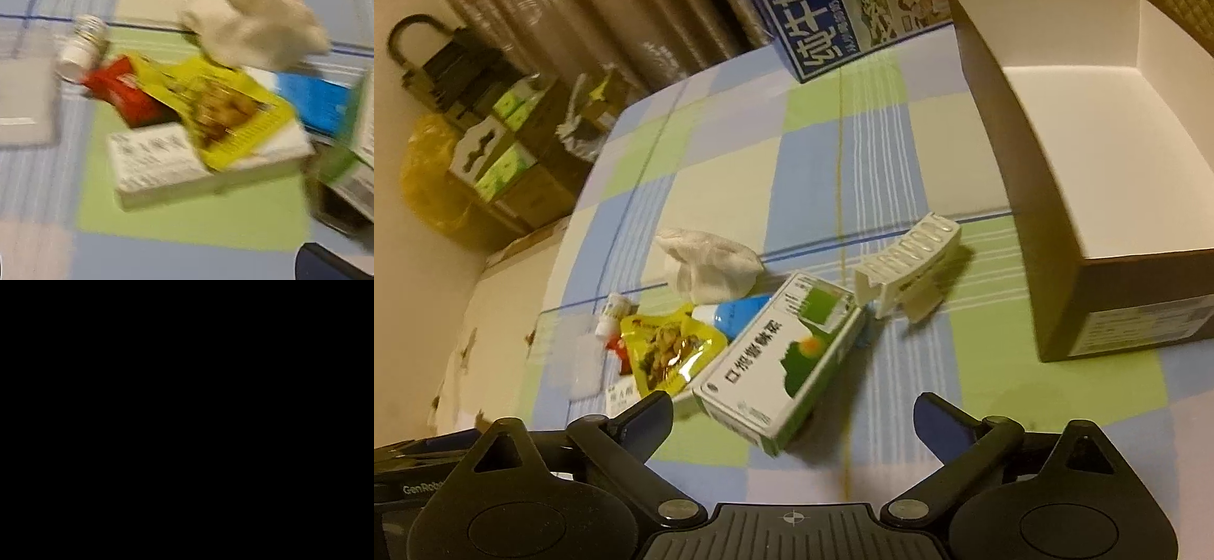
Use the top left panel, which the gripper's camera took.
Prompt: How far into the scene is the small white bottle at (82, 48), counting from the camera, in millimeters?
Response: Roughly 317 millimeters from the viewpoint.

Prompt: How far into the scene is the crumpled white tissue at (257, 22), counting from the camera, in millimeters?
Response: Roughly 306 millimeters from the viewpoint.

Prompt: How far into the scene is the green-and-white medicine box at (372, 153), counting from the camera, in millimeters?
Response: Roughly 229 millimeters from the viewpoint.

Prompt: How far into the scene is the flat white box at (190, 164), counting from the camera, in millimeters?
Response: Roughly 269 millimeters from the viewpoint.

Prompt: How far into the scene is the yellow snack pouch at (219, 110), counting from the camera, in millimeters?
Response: Roughly 285 millimeters from the viewpoint.

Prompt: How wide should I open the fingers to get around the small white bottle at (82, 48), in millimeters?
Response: Somewhere near 30 millimeters.

